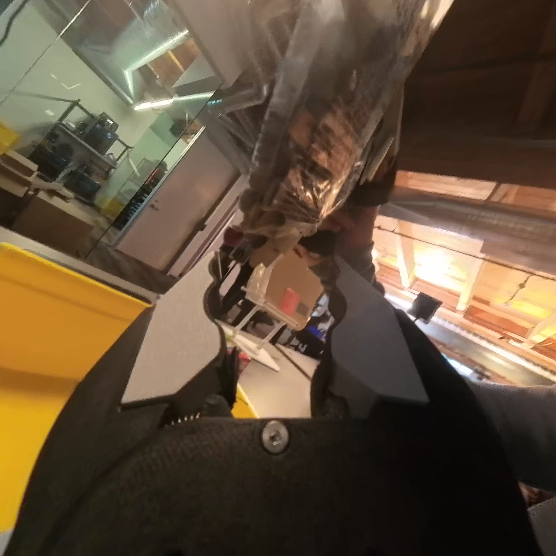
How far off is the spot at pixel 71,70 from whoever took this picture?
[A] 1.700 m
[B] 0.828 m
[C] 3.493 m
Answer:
C
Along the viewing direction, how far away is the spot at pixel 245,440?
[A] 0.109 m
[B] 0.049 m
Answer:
B
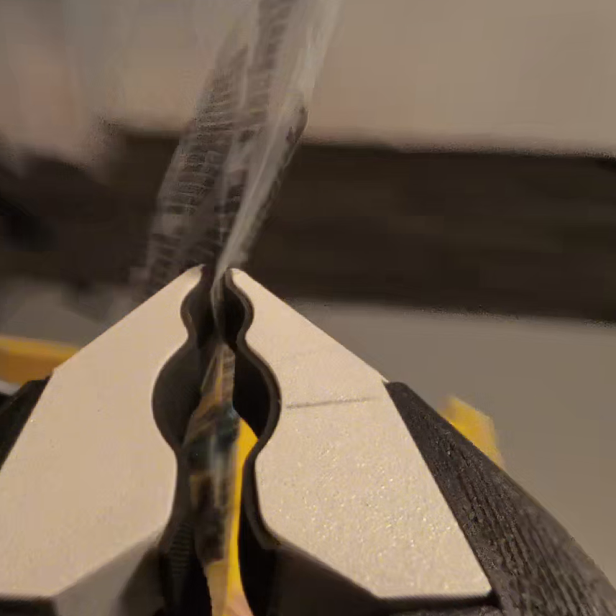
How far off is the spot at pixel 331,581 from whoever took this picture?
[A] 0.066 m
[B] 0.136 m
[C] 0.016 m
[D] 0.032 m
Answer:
A
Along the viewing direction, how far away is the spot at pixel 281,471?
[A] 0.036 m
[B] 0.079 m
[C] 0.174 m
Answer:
B
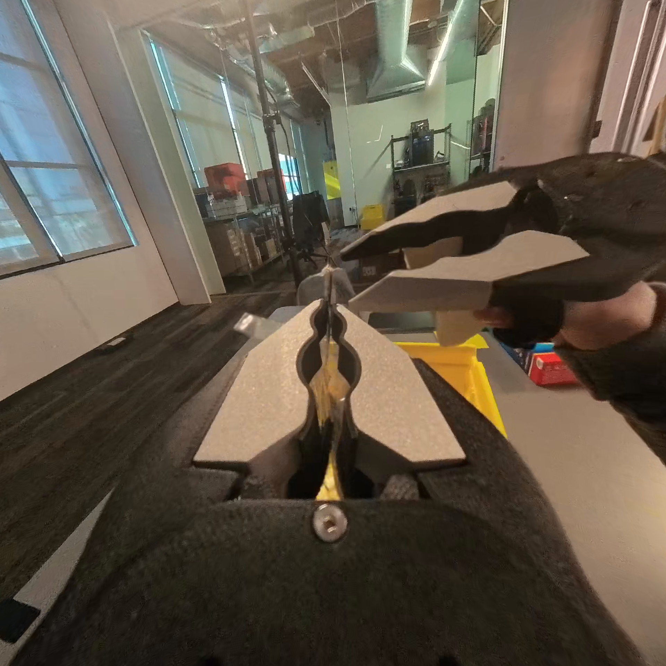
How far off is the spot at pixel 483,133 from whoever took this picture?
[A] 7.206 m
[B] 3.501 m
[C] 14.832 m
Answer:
B
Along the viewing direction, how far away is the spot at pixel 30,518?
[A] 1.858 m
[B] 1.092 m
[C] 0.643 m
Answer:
B
